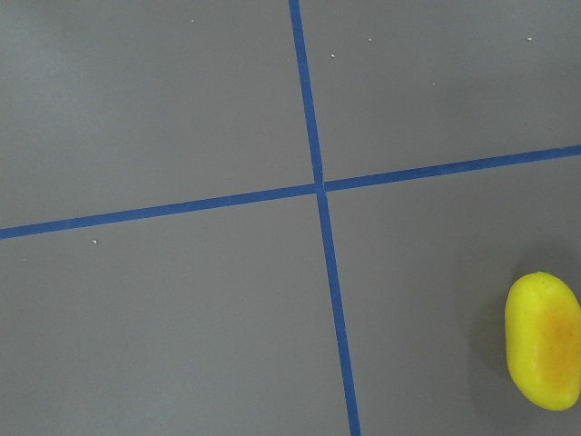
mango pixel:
(543,341)
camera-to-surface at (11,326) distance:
43.8 cm
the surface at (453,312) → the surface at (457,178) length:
13.1 cm
